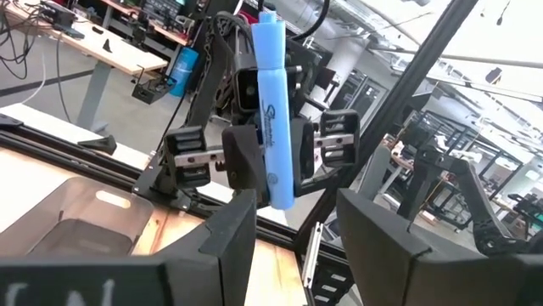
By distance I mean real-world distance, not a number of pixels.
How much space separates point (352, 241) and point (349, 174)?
569 mm

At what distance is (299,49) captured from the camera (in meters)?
0.310

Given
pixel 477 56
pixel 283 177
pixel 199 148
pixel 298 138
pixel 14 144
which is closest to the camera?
pixel 283 177

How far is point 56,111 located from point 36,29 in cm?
88.0

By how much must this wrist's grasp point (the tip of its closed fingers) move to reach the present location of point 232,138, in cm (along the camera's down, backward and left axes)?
(-3.4, -12.4, 4.5)

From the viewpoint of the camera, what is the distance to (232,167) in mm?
239

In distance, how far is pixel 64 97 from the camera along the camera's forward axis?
2.406 metres

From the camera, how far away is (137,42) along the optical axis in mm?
2143

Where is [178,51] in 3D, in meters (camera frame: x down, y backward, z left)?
(-1.409, -3.708, 1.290)

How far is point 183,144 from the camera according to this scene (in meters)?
0.252

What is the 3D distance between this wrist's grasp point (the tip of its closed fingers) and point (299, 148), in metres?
0.120

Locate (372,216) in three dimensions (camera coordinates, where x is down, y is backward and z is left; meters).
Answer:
(0.018, -0.080, -0.029)

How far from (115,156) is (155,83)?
5.191ft

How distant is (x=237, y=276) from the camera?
74 mm

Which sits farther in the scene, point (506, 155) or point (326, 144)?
point (506, 155)

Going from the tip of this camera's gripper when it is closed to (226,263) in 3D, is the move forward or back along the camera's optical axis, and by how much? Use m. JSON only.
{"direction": "back", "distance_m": 0.047}

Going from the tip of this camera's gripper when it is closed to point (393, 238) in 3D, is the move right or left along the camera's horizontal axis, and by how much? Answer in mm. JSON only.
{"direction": "right", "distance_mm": 19}

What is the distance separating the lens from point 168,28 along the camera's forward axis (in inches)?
150.71

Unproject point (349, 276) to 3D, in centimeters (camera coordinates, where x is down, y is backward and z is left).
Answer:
(34.3, -77.6, -21.7)

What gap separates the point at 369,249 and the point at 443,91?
5.681 m

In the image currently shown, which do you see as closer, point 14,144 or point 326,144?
point 326,144

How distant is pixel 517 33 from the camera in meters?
3.678

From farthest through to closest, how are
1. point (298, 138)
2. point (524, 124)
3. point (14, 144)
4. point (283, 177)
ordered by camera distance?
point (524, 124)
point (14, 144)
point (298, 138)
point (283, 177)

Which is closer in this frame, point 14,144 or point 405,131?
point 14,144

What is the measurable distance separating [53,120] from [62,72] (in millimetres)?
2721

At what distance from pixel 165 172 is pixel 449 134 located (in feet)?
17.973

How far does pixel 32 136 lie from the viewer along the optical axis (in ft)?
1.883
